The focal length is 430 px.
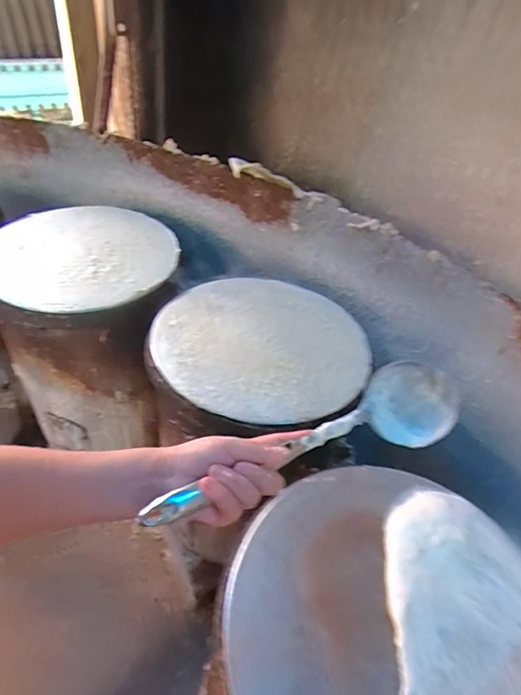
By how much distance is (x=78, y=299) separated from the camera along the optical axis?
78.8cm

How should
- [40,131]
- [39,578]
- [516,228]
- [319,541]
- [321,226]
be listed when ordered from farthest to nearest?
[39,578] > [40,131] > [321,226] > [516,228] > [319,541]

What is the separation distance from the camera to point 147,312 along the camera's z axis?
2.662 feet

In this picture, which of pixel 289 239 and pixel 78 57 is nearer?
pixel 289 239

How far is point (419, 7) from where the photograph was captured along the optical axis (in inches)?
32.89

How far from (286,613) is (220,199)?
853mm

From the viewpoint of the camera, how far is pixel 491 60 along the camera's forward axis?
740mm

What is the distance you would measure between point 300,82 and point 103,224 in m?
0.728

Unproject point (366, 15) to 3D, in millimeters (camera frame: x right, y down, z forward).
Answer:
(245, -766, 1000)

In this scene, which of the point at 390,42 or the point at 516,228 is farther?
the point at 390,42

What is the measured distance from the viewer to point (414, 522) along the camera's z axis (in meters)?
0.531

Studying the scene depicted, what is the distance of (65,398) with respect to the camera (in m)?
0.932

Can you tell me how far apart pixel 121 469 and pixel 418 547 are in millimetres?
355

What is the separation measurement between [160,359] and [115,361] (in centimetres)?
21.8

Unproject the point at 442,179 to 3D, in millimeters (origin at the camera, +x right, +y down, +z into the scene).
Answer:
(374, -346, 891)

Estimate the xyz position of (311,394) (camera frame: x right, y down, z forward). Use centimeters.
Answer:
(7.8, 7.2, 66.8)

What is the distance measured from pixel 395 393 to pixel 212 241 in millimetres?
745

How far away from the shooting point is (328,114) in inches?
45.65

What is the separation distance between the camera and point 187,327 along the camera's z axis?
0.763m

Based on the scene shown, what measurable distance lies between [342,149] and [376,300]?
51.5 cm

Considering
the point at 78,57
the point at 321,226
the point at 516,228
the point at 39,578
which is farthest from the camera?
the point at 78,57

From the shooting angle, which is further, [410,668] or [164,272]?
[164,272]

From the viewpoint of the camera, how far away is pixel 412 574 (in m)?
0.488
